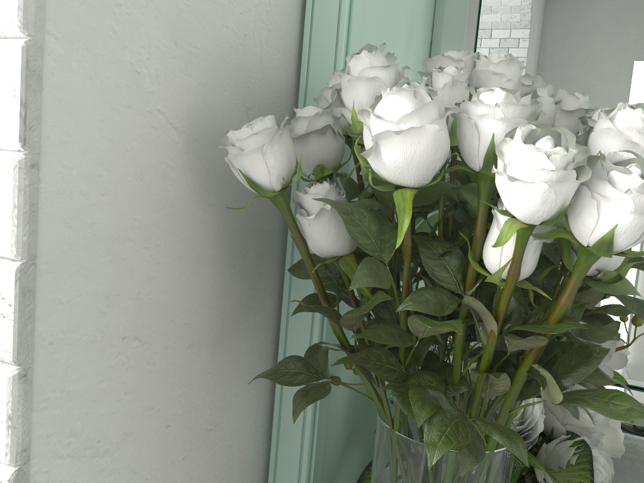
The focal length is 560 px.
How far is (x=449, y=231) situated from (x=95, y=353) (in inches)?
12.2

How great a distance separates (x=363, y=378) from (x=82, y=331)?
0.78 feet

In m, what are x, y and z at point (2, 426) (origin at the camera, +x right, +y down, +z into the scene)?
(-0.20, 0.13, 0.35)

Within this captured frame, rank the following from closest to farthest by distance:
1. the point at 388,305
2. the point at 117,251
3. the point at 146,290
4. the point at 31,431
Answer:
the point at 31,431 → the point at 117,251 → the point at 146,290 → the point at 388,305

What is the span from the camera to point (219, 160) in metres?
0.53

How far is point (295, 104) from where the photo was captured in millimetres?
663

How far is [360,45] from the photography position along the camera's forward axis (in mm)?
673

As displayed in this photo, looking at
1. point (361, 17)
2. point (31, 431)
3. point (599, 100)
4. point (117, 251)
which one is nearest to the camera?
point (31, 431)

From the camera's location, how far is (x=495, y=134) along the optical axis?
0.37 metres

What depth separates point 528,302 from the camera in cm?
43

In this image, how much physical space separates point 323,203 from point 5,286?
0.75ft

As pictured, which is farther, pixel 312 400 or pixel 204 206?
pixel 204 206

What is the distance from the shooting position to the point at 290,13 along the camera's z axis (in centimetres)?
62

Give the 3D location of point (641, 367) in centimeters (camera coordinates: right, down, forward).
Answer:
(53, 25, 92)

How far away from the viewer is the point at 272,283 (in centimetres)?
66

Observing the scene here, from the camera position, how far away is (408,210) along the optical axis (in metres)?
0.37

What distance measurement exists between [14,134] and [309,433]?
490 mm

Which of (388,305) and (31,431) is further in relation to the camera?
(388,305)

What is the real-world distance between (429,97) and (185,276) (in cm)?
27

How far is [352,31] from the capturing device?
2.08 ft

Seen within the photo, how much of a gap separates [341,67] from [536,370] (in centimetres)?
38

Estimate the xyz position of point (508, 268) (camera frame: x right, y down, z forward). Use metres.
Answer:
(0.13, 0.03, 0.38)

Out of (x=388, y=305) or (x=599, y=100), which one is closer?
(x=388, y=305)
